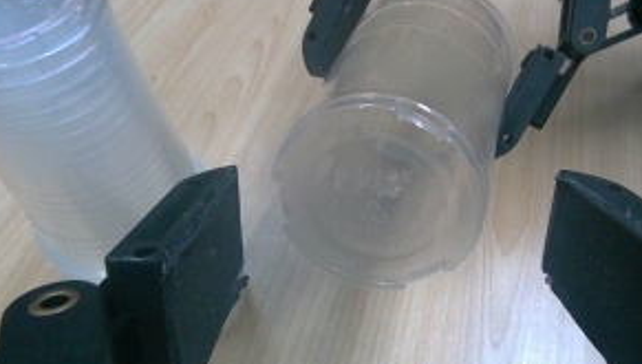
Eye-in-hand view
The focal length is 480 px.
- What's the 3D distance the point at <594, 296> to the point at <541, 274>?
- 211 mm
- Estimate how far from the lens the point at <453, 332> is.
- 255 mm
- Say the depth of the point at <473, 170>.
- 97 mm
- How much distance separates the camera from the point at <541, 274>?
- 273 mm
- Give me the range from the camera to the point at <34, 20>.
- 126 mm
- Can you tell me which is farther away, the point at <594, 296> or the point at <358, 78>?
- the point at <358, 78>
